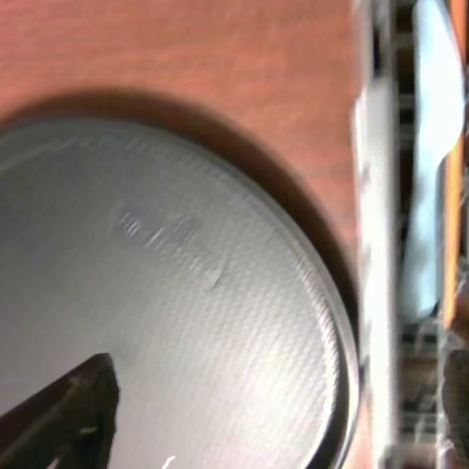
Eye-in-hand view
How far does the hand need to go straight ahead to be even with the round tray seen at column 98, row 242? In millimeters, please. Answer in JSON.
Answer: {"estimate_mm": 200}
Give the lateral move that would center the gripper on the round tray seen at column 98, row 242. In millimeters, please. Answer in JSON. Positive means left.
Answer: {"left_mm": 133}
